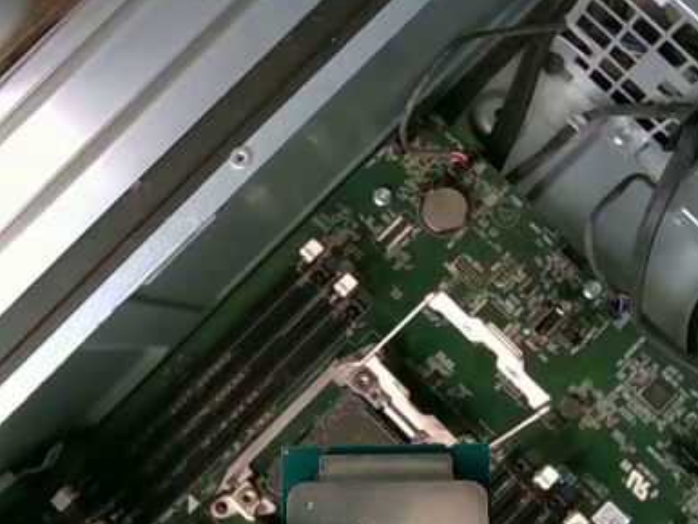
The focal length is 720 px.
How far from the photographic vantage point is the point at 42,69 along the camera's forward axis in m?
0.34

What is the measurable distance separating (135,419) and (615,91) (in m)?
0.26

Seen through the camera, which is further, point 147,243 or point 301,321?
point 301,321

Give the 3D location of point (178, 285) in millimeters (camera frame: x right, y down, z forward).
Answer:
(-59, 8, 247)

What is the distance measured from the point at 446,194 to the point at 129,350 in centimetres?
14.9

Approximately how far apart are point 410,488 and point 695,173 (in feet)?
0.51

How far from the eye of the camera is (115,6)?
1.118 feet

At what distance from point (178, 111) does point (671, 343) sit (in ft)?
0.80

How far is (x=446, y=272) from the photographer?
31.8 cm

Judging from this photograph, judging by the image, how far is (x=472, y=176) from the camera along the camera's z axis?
0.32 metres

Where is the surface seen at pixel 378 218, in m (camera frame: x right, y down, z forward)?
(0.013, -0.019, 0.321)

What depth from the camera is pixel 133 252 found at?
171 millimetres

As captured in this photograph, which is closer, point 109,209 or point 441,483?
point 441,483

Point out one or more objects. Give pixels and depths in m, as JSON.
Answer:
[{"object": "cpu cover", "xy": [506, 359], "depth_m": 0.306}]

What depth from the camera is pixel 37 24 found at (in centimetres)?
33.8

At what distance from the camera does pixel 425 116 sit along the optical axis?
0.32 metres

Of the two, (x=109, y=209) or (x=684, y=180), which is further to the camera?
(x=684, y=180)

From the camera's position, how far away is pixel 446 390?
0.31m
